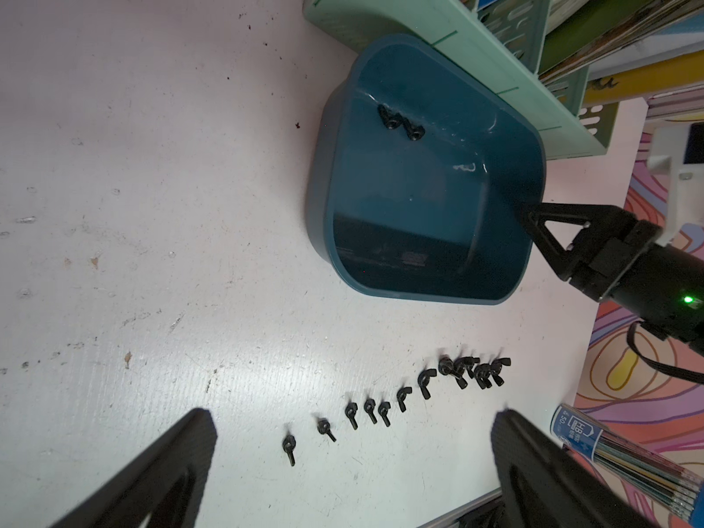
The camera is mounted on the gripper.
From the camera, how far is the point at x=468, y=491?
453 mm
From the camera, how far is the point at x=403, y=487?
368 mm
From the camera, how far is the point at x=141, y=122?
176 mm
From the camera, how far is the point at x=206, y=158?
197 mm
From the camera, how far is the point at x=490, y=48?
202 mm
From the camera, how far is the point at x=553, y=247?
276 mm
